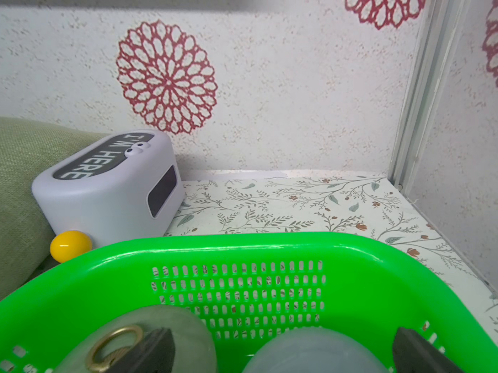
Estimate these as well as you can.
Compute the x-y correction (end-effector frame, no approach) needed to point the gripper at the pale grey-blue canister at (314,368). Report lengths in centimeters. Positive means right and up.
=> (1.4, -2.4)
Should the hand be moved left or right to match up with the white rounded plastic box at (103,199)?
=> left
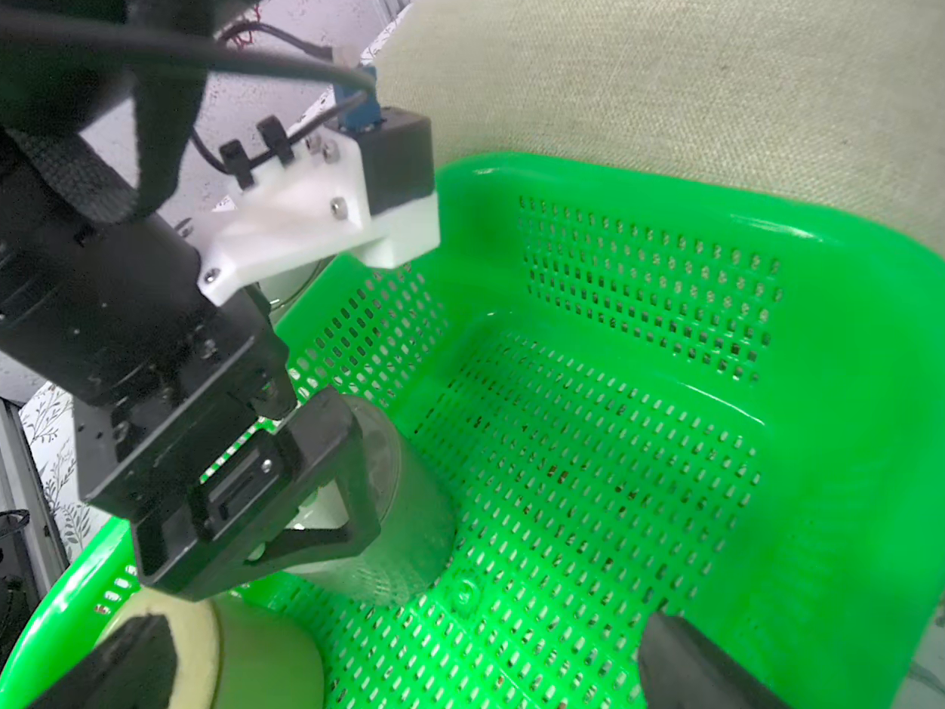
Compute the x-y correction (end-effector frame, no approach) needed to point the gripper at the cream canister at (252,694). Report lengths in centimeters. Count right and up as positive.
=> (-6.7, -13.1)
